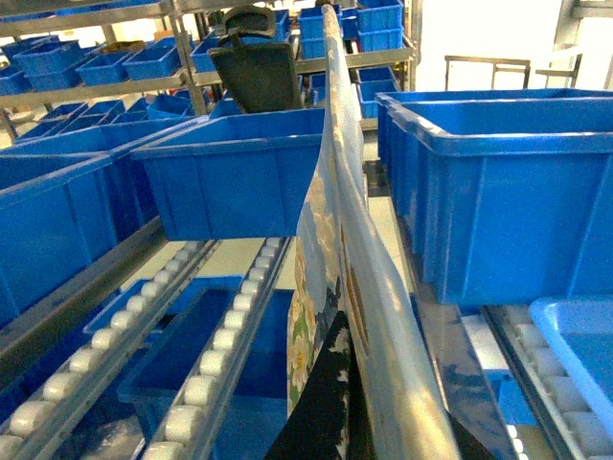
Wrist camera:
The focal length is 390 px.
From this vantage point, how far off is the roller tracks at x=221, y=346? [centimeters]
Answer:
41.4 cm
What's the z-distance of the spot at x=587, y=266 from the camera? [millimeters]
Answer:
377 mm
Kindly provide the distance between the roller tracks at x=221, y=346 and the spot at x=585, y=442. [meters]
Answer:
0.326 m
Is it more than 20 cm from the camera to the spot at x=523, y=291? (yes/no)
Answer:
yes
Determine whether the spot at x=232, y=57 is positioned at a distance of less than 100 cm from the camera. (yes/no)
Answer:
no
